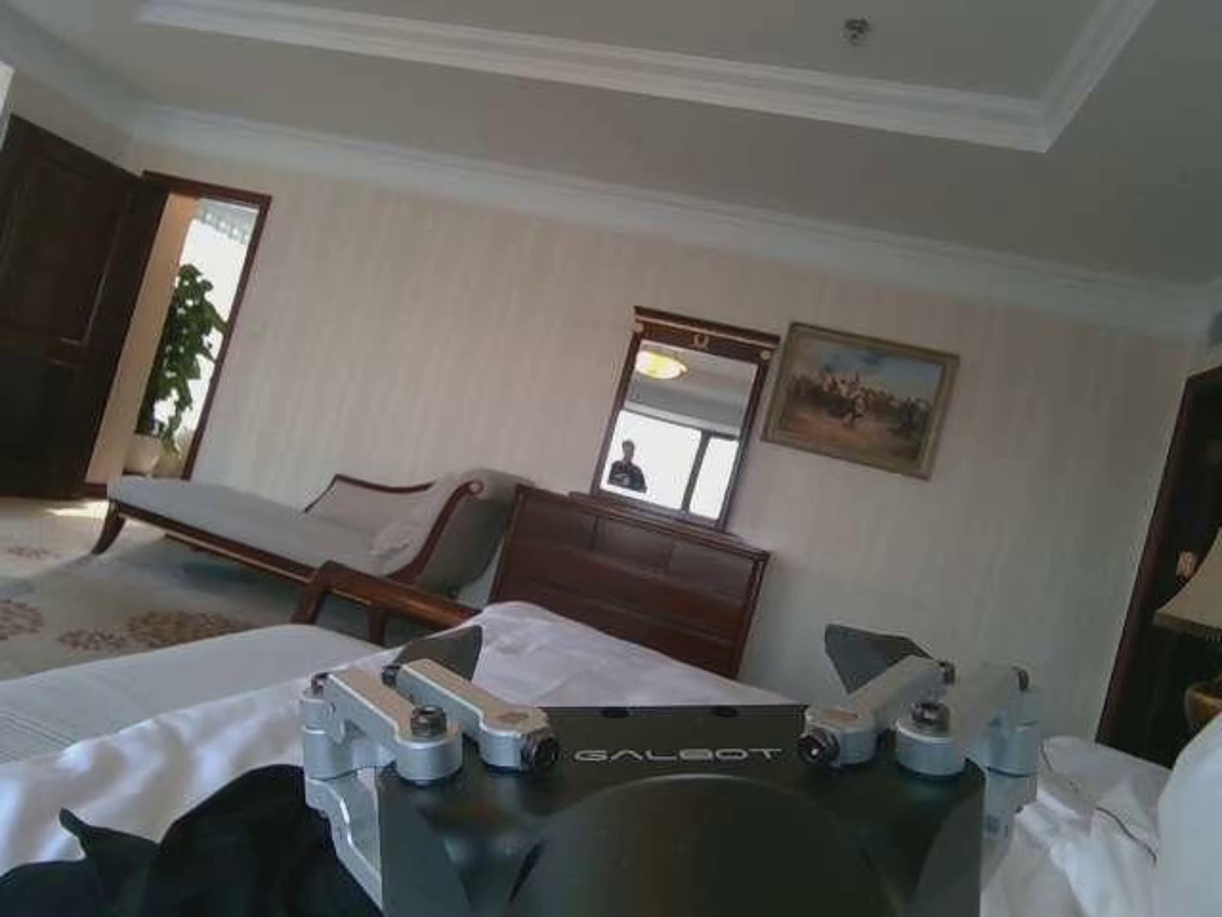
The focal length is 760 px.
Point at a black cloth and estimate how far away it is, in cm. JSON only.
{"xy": [249, 854], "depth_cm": 42.0}
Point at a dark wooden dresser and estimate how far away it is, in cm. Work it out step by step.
Position in the image: (673, 587)
Edges: (505, 543), (753, 612)
Apparent size = sqrt((753 - 505)^2 + (612 - 543)^2) = 257 px
Physical size ≈ 112.7 cm
Depth = focal length * physical size / apparent size = 760 * 112.7 / 257 = 333.3 cm
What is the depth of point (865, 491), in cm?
353.2
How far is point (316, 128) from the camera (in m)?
4.147
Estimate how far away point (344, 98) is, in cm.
364.6
